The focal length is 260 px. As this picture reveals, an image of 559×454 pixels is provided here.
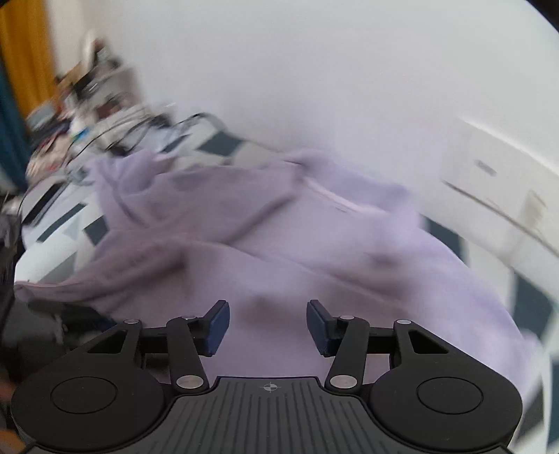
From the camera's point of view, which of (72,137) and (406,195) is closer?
(406,195)

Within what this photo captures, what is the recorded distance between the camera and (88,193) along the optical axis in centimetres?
43.0

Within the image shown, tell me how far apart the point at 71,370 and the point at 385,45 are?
0.337 metres

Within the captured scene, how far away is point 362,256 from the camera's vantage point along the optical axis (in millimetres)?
261

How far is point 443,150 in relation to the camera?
0.234 metres

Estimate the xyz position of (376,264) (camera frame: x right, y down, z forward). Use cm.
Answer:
(11.2, 2.4, 25.3)

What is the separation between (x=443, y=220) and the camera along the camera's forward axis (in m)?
0.285

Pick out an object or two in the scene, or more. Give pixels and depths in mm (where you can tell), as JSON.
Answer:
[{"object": "cluttered shelf", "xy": [87, 94], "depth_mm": 614}, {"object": "orange curtain", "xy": [28, 45]}]

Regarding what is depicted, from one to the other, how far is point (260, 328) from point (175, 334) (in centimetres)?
15.9

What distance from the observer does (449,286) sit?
230 mm

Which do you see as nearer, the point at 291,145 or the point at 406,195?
the point at 406,195

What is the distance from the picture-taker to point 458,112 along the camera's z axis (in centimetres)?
19.4

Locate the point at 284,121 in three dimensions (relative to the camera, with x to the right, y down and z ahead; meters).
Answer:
(0.026, -0.184, 0.377)

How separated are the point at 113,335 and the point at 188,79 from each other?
53.7 centimetres

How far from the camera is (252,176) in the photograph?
1.154 ft

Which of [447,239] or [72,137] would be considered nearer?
[447,239]

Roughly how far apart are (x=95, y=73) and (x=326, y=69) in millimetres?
789

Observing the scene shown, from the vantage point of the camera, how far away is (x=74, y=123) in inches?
24.83
